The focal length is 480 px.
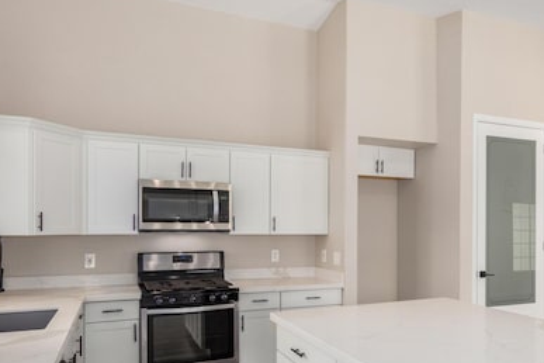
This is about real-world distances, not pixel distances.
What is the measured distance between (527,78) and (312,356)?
3.85 meters

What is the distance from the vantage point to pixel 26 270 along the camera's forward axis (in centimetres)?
383

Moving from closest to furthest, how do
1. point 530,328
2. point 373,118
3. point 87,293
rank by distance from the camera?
point 530,328 → point 87,293 → point 373,118

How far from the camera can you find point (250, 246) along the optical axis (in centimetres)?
451

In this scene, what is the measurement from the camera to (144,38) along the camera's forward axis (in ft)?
14.2

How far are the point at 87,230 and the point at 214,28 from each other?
6.98 feet

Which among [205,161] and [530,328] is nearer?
[530,328]

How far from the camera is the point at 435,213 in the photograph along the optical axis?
4431 mm

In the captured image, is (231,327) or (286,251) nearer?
(231,327)

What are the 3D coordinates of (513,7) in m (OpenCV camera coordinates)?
(2.16, -1.54, 4.20)

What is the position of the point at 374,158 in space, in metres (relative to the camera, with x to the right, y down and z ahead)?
(1.00, -0.22, 4.54)

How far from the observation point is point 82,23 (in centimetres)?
418

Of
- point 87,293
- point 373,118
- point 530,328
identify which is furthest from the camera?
point 373,118

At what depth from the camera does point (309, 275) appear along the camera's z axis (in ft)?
15.2

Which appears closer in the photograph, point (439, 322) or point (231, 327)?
point (439, 322)

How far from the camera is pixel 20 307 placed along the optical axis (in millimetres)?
2988

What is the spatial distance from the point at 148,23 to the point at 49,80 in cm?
95

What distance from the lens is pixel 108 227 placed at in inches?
150

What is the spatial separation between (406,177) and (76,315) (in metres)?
3.27

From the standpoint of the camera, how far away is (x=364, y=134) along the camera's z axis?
4.24m

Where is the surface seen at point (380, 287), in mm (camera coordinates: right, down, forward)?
(1134, 1111, 4807)

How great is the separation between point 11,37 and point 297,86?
2402 mm

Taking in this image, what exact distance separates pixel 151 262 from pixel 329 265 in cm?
158
